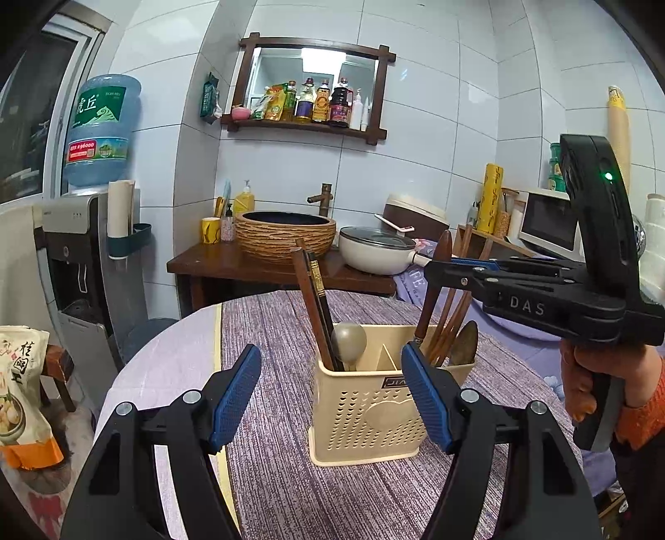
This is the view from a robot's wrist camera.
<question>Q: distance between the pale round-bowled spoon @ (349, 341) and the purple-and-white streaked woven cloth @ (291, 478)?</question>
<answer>approx 0.17 m</answer>
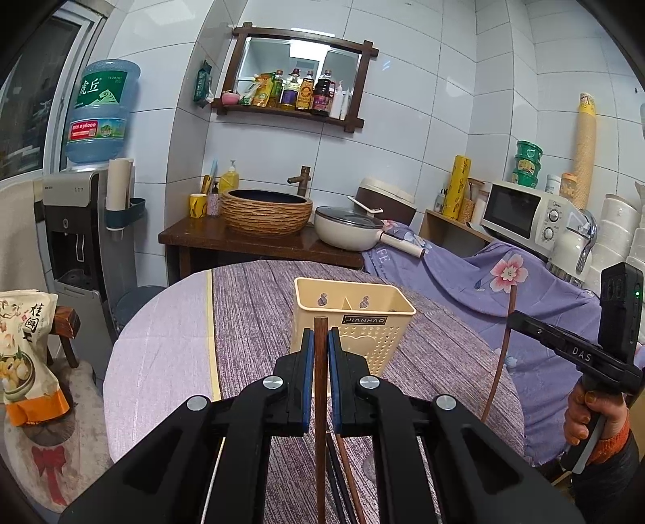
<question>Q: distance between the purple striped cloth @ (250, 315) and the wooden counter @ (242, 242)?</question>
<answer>approx 0.44 m</answer>
